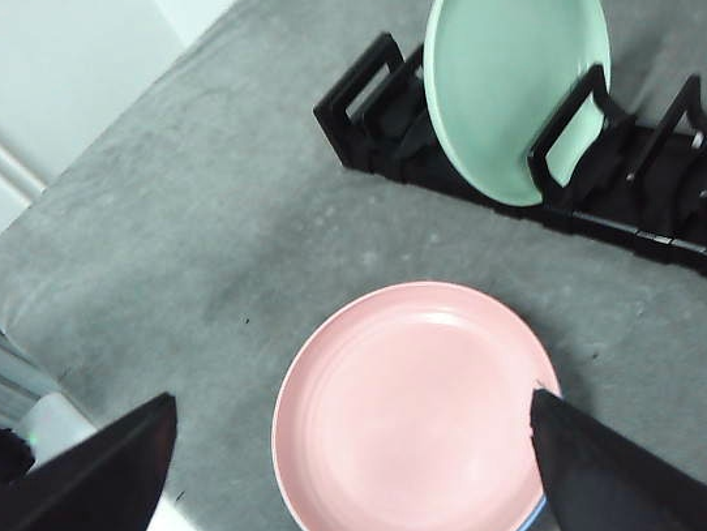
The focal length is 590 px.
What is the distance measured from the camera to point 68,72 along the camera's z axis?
1.485m

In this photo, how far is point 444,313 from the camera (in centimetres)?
44.2

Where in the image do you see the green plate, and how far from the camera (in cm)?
(515, 76), 46.2 cm

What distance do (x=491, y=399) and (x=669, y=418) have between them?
0.352ft

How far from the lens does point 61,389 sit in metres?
0.596

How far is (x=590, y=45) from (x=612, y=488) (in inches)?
18.89

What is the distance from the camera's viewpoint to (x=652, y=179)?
1.450ft

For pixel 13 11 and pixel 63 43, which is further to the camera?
pixel 63 43

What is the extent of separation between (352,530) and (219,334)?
23.8 centimetres

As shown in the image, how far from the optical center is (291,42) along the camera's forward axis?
2.723ft

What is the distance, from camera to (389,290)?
0.449 metres

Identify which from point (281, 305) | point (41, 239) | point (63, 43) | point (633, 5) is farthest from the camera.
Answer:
point (63, 43)

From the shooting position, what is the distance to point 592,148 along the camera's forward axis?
479 mm

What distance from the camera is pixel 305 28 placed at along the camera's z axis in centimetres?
83.8

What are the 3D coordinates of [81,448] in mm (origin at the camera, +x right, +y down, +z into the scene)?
(-45, 30, 97)

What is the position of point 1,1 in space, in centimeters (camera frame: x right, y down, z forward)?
(-79.3, -59.5, 133.3)

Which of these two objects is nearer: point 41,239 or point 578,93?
point 578,93

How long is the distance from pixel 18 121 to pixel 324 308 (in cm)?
127.4
